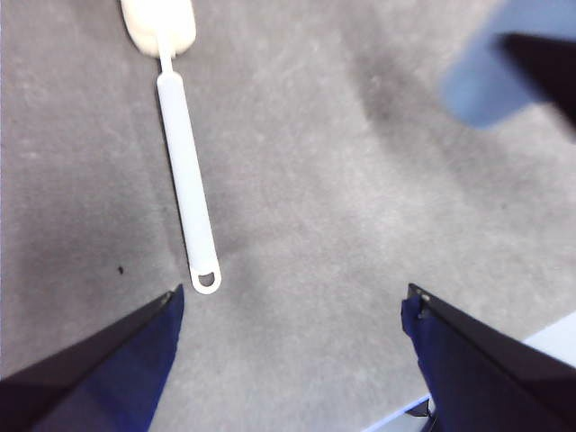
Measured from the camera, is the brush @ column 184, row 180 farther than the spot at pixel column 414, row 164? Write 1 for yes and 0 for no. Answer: 0
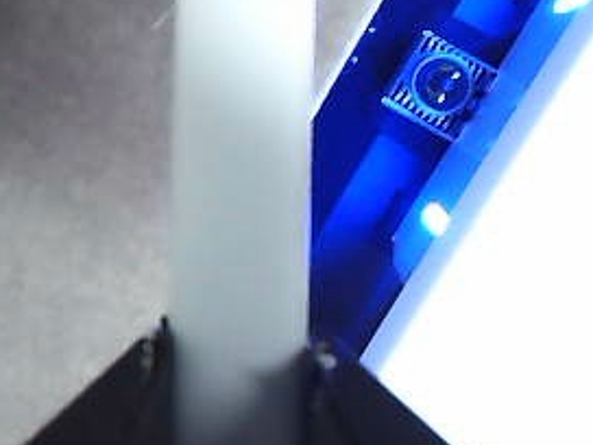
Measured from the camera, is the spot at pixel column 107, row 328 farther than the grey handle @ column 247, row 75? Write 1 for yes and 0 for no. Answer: 1
